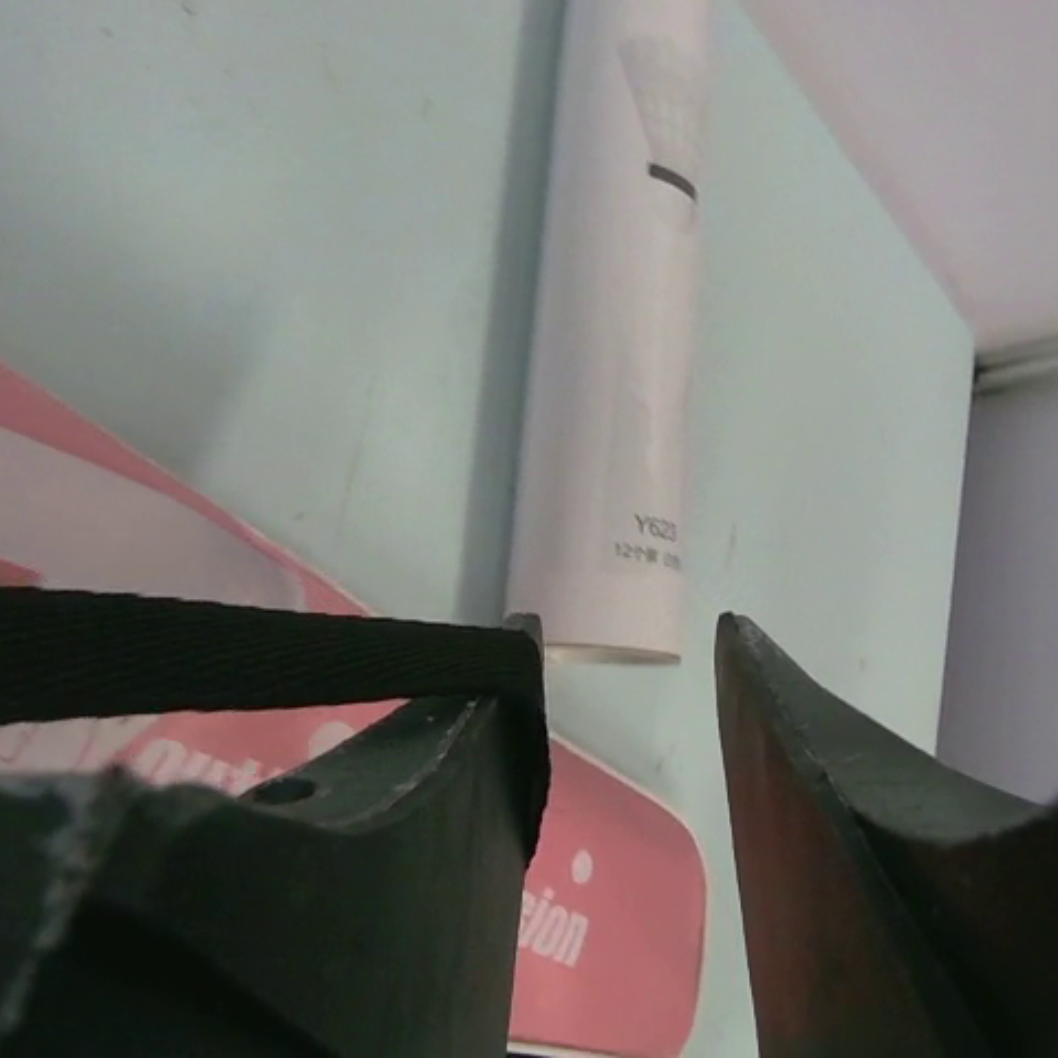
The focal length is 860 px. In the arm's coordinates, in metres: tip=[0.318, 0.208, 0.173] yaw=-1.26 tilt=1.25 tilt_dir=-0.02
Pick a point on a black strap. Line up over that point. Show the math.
Black strap: at (12, 655)
Where the gripper would land: (261, 661)
Offset right in the image ~ -0.091 m
Offset up in the image ~ -0.013 m
Image right, in the arm's axes = (cos(yaw), sin(yaw)) = (cos(-1.26), sin(-1.26)) = (0.306, -0.952)
Image up, in the arm's axes = (-sin(yaw), cos(yaw)) = (0.952, 0.306)
Move = offset right * image right + offset up * image up = -0.091 * (0.306, -0.952) + (-0.013) * (0.952, 0.306) = (-0.040, 0.083) m
Goal = tip + move = (0.318, 0.208) + (-0.040, 0.083) = (0.278, 0.291) m
Length of the move = sqrt((-0.040)**2 + 0.083**2) = 0.092 m
Lined up to begin with (within 0.02 m)? 0.092 >= 0.02, so no
